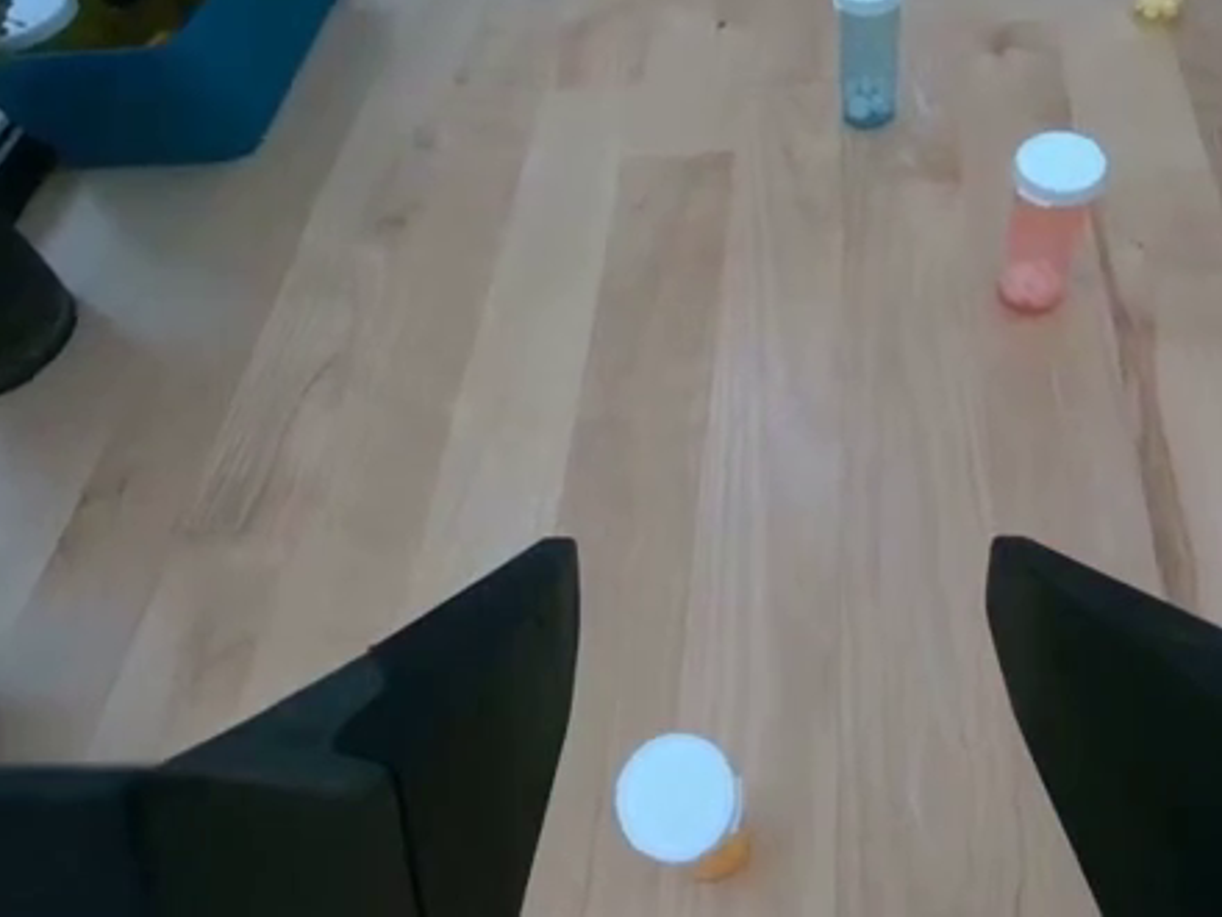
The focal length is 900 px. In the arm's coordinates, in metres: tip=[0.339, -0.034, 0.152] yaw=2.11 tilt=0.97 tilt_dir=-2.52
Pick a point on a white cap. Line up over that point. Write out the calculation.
White cap: pixel (679, 804)
Where the gripper would land: (817, 839)
Offset right in the image ≈ -0.028 m
Offset up in the image ≈ -0.004 m
Image right, in the arm's axes = (cos(yaw), sin(yaw)) = (cos(2.11), sin(2.11)) = (-0.513, 0.858)
Image up, in the arm's axes = (-sin(yaw), cos(yaw)) = (-0.858, -0.513)
Move = offset right × image right + offset up × image up = -0.028 × (-0.513, 0.858) + (-0.004) × (-0.858, -0.513) = (0.018, -0.022) m
Goal = tip + move = (0.339, -0.034) + (0.018, -0.022) = (0.357, -0.056) m
Length of the move = √(0.018² + (-0.022)²) = 0.028 m
Lined up to begin with (within 0.02 m)? 0.028 ≥ 0.02, so no
